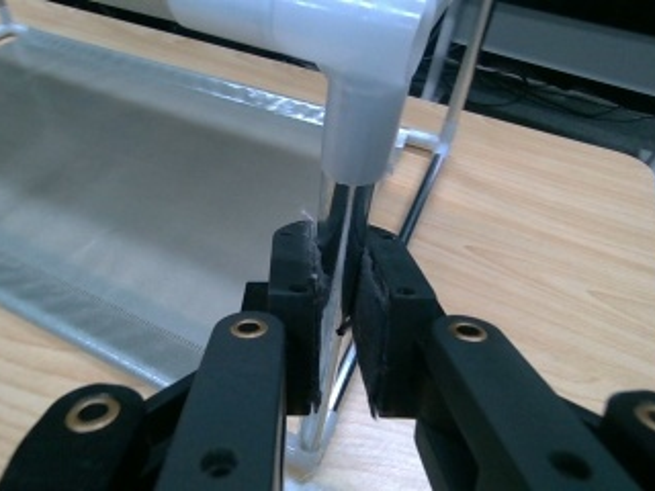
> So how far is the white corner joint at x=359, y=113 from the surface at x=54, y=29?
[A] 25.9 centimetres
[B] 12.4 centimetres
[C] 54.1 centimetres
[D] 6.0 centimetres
C
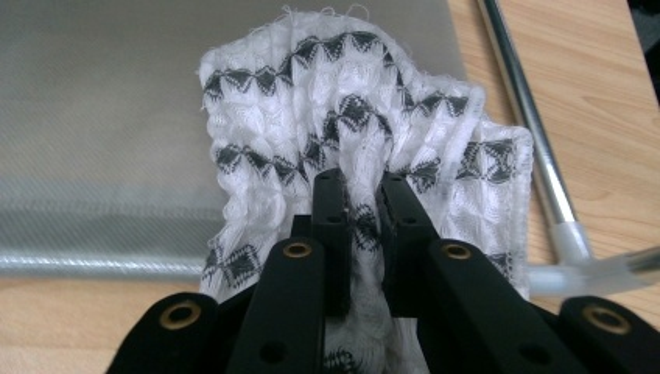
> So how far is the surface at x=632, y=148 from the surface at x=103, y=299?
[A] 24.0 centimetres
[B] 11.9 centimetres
A
